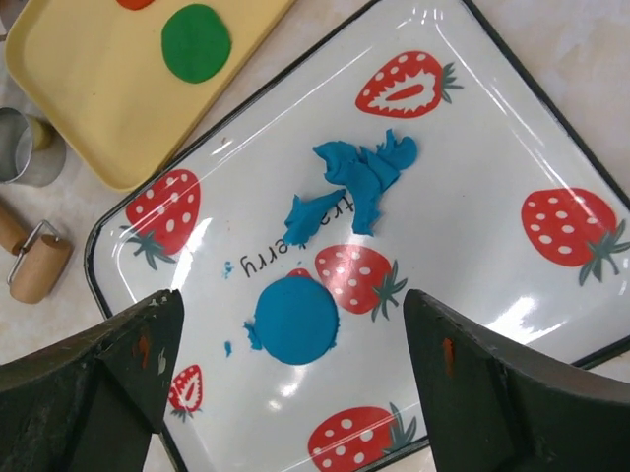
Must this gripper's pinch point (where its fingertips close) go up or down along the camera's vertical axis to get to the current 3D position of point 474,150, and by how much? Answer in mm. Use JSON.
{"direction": "up", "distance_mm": 77}

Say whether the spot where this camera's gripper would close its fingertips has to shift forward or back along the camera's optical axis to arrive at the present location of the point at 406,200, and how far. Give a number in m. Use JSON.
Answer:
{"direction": "forward", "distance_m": 0.142}

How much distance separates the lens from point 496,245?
273 millimetres

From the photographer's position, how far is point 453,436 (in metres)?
0.101

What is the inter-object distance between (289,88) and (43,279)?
0.879ft

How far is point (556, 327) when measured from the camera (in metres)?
0.261

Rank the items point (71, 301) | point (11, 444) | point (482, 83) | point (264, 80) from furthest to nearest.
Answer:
point (71, 301) → point (264, 80) → point (482, 83) → point (11, 444)

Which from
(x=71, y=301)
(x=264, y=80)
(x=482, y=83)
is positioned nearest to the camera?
(x=482, y=83)

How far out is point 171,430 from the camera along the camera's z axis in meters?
0.335

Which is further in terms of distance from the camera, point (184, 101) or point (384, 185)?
point (184, 101)

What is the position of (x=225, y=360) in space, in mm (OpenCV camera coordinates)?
(-69, 96, 325)

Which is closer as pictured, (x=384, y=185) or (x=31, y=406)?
(x=31, y=406)

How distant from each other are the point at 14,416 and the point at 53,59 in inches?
17.03

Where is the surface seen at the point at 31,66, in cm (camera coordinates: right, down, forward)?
(-27.4, -16.4, 39.8)

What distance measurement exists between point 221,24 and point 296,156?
0.417 feet

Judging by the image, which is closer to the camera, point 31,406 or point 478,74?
point 31,406

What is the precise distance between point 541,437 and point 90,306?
38.7 cm

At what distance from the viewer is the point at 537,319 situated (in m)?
0.264

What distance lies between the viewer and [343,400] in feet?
0.975

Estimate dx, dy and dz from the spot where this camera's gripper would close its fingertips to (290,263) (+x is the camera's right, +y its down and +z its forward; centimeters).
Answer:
(-0.9, -0.2, 16.4)

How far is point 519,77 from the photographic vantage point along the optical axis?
0.274 m

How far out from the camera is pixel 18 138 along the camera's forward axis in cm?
40.1

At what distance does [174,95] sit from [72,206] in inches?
5.59

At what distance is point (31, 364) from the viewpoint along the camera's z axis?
80mm

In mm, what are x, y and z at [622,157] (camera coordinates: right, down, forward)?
(183, -47, 256)

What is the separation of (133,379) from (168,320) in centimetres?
3.0

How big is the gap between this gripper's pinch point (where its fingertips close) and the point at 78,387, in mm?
79
